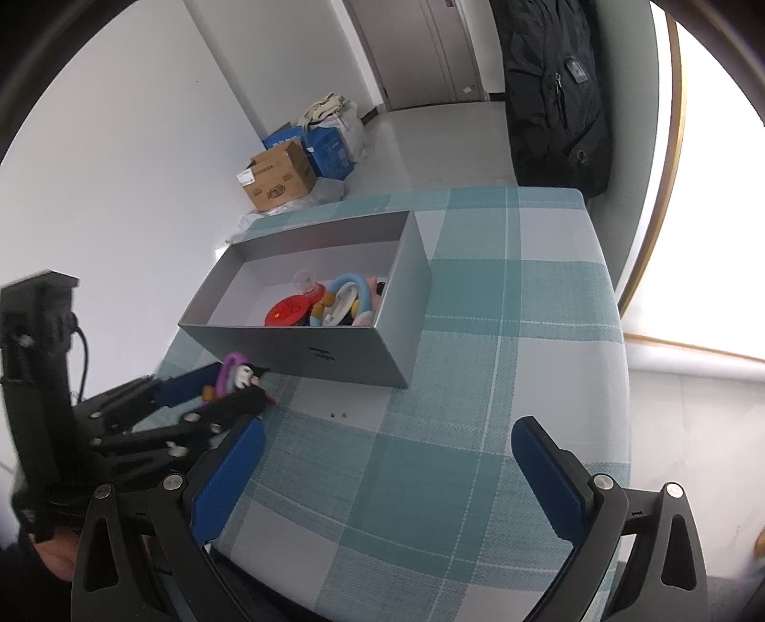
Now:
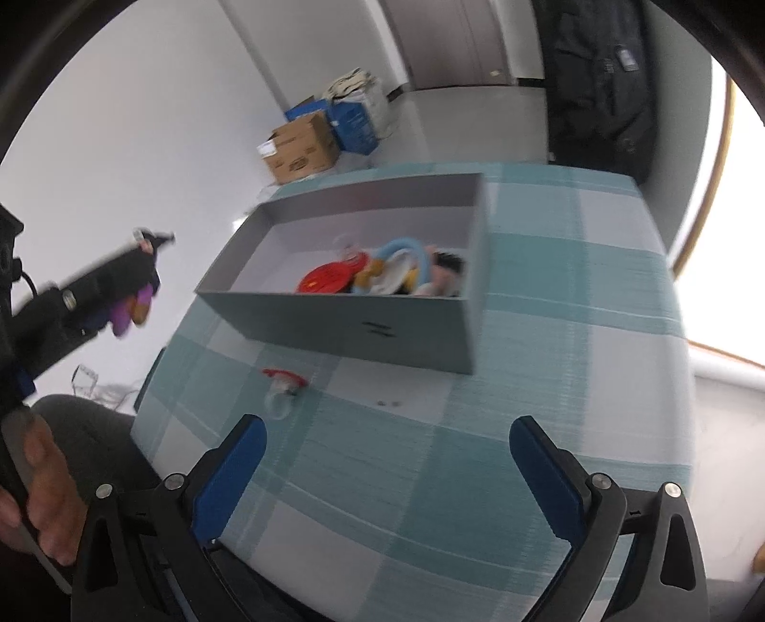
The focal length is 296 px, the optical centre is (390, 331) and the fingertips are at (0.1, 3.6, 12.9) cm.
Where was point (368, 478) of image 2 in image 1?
[323, 478]
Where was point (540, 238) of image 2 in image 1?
[478, 260]
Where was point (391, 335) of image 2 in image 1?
[331, 358]
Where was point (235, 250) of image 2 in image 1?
[211, 287]
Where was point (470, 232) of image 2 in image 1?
[392, 268]
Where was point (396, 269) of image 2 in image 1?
[345, 300]
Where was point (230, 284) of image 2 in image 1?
[207, 319]
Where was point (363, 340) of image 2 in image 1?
[315, 363]
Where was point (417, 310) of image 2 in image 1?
[348, 337]
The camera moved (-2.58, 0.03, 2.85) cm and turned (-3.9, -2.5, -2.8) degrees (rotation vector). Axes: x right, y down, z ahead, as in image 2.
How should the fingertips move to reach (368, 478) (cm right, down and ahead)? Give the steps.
In image 1: (323, 478)
Lens distortion: too large to triangulate
Depth by eye ≈ 13.7 cm
Right of the camera ≈ -1.1 cm
Down from the camera ≈ 7.4 cm
From the fingertips = (right, down, depth) - fingertips = (-1.1, 7.4, 13.7) - (0.1, 3.6, 12.9) = (-1.2, 3.8, 0.8) cm
Between the fingers? no
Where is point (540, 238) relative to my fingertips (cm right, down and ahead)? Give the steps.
In image 1: (478, 260)
Lens distortion: too large to triangulate
Depth by eye ≈ 18.5 cm
Right of the camera ≈ 10.8 cm
Down from the camera ≈ -6.8 cm
From the fingertips = (right, down, depth) - fingertips = (10.8, -6.8, 18.5) - (0.1, 3.6, 12.9) = (10.7, -10.4, 5.6) cm
Between the fingers? no
